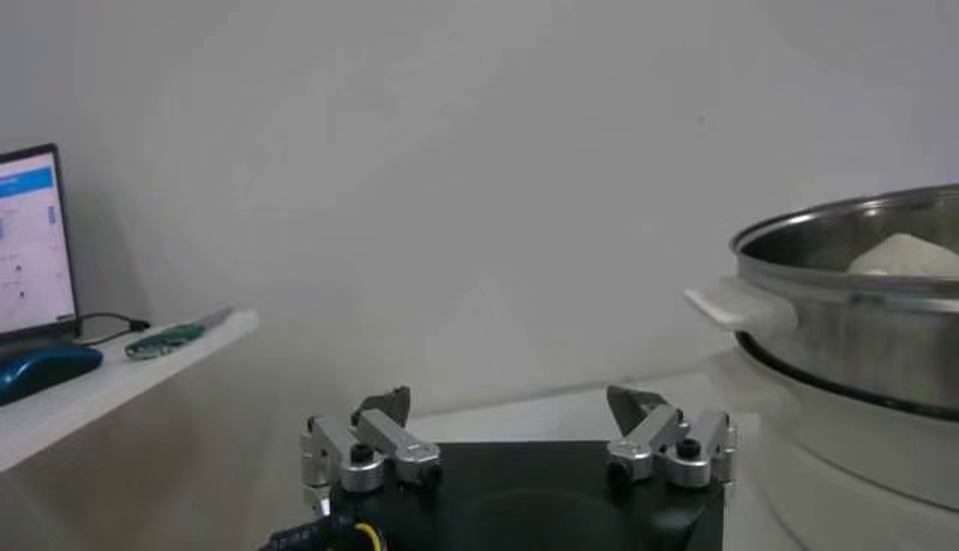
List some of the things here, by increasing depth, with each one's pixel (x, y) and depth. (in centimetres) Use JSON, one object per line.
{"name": "metal steamer pot", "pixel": [857, 375], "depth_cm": 27.0}
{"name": "white electric cooker", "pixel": [818, 470], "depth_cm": 31.3}
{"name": "blue computer mouse", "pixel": [33, 372], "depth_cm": 40.7}

